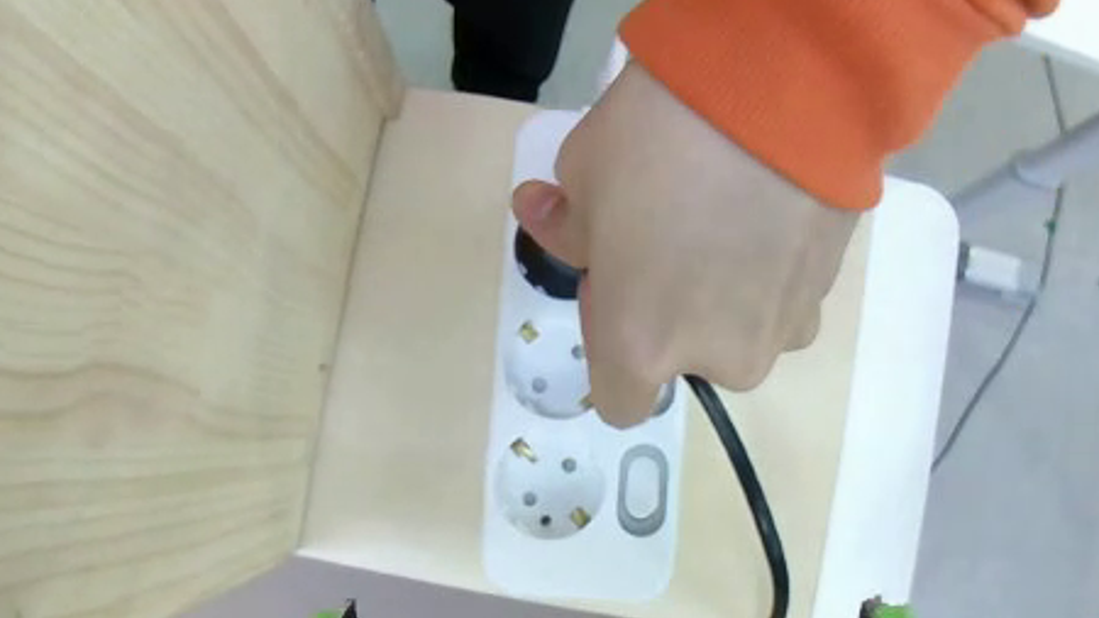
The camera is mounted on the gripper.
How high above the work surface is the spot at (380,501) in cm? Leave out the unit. 5.6
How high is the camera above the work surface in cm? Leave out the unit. 40.2
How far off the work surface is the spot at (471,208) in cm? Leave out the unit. 5.7
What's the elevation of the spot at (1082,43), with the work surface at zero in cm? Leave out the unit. 0.0
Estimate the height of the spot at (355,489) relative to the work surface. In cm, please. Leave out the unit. 5.6
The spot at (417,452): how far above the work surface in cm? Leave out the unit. 5.6
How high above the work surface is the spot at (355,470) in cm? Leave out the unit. 5.6
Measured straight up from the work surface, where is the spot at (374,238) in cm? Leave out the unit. 5.8
